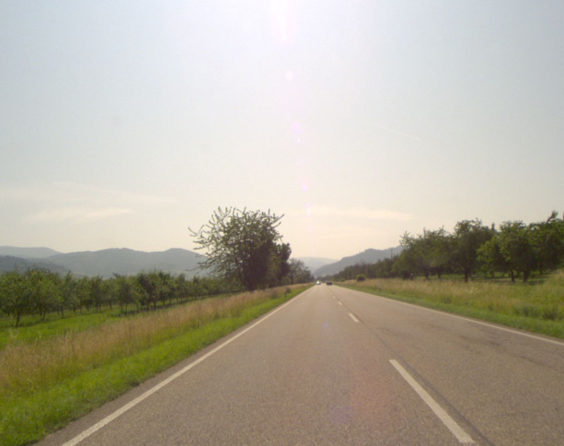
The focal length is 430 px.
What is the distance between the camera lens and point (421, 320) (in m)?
15.4

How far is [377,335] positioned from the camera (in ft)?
38.6

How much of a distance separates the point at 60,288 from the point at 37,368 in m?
41.8

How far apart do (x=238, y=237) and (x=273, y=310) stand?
27.1 m

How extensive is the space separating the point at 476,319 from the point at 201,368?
10.4 metres

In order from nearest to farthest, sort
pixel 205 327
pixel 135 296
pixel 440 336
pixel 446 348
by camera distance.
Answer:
pixel 446 348, pixel 440 336, pixel 205 327, pixel 135 296

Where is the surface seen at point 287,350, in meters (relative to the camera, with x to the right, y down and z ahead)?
(0.14, 3.12, 10.17)

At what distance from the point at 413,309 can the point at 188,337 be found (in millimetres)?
11289

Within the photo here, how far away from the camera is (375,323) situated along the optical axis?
1505cm

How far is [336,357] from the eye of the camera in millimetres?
8867

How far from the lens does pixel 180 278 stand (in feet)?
259

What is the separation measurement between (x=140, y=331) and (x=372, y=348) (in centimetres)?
738

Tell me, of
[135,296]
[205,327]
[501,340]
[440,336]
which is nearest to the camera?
[501,340]

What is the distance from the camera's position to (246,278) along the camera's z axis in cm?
4864

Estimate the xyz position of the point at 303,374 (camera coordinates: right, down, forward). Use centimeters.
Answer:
(41, 274, 741)

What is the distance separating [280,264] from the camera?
6171 centimetres

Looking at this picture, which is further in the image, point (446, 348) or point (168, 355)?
point (168, 355)

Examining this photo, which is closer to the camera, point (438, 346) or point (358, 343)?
point (438, 346)

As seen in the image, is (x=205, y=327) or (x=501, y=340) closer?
(x=501, y=340)

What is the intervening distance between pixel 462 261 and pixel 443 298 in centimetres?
3063

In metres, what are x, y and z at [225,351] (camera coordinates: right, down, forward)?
(-1.39, 3.22, 10.51)

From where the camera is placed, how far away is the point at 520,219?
45.4 meters

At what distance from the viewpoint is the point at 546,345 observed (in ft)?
28.7
